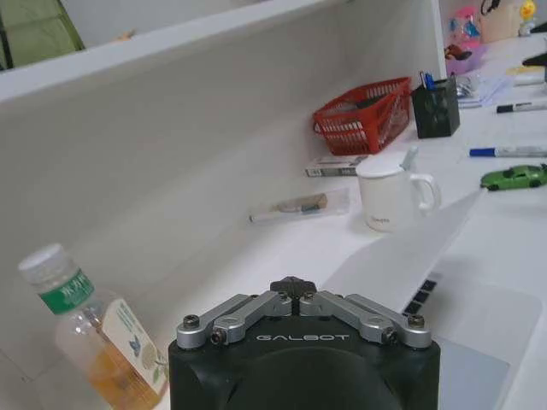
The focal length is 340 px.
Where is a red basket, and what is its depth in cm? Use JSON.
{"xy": [354, 131], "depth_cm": 76.0}
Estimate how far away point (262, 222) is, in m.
0.674
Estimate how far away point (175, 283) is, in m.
0.585
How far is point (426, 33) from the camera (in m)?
0.775
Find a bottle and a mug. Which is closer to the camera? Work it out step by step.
Bottle: at (99, 333), depth ≈ 32.0 cm
Mug: at (394, 196), depth ≈ 46.9 cm
Comparison: 32.0 < 46.9
Closer to the camera: bottle
